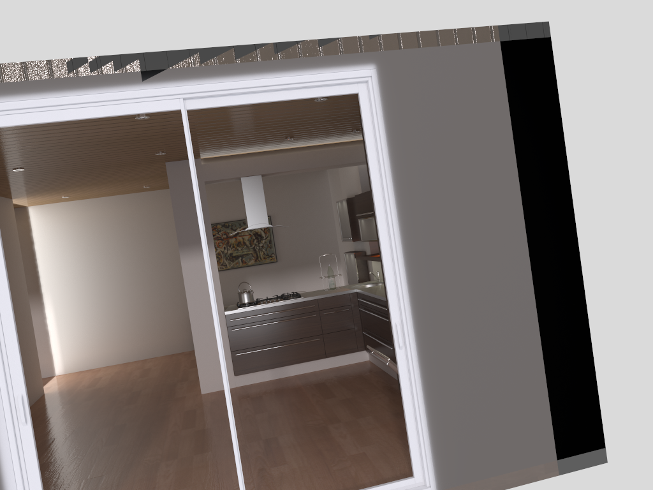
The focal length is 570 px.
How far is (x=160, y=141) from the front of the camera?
5.20 metres

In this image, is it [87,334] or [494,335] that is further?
[87,334]

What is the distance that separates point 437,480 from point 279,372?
3.49 m

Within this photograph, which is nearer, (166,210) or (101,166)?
(101,166)

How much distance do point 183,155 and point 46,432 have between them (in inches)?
128

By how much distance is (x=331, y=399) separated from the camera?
564 cm

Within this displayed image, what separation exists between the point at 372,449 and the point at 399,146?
2.29 metres

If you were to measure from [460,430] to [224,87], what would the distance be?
2501 millimetres

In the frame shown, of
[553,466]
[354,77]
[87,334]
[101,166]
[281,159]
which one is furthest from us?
[87,334]

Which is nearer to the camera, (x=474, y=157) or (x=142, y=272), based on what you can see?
(x=474, y=157)

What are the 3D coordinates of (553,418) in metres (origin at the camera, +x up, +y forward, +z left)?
(-1.11, 3.64, -1.46)

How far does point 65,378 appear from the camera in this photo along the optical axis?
28.4ft

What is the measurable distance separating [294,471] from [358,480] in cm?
53

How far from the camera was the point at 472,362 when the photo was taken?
3.52 metres

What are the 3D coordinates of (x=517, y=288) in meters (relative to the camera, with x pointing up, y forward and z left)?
(-0.28, 3.58, -1.21)

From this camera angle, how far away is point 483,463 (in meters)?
3.54

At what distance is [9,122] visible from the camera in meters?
3.00

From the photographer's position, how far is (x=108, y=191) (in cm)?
838

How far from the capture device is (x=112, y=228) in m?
9.12

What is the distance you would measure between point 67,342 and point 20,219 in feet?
6.74

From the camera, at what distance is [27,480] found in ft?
9.89

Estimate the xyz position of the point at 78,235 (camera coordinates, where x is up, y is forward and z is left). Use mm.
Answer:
(158, 9012, 3958)

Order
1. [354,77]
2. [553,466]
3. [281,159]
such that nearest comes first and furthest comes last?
1. [354,77]
2. [553,466]
3. [281,159]
